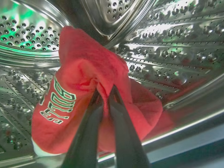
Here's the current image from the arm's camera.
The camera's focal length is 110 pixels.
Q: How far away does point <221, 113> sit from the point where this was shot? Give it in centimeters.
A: 11.0 cm
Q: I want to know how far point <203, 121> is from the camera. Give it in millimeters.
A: 118 mm
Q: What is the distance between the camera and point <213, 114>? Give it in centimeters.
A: 11.3 cm
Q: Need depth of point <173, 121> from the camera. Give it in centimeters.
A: 13.9 cm
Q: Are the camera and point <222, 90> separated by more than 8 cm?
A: yes
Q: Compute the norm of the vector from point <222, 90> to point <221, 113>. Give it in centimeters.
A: 2.8 cm
